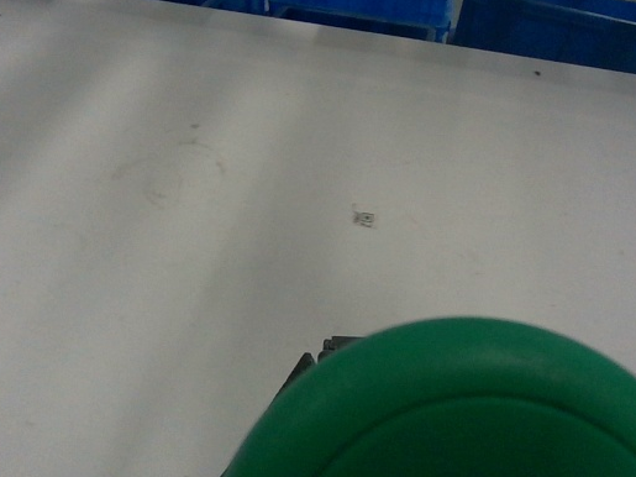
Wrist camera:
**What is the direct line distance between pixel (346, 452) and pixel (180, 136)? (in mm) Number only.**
347

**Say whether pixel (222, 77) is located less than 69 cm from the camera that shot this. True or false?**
true

